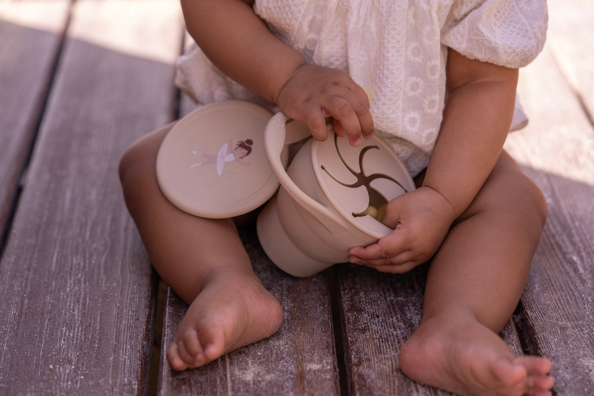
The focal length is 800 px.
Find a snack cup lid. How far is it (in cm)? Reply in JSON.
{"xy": [218, 160], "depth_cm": 58.1}
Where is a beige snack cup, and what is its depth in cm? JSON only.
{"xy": [325, 197], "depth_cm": 50.4}
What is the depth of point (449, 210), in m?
0.542
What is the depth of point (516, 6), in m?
0.554
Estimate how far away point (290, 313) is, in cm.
54.4
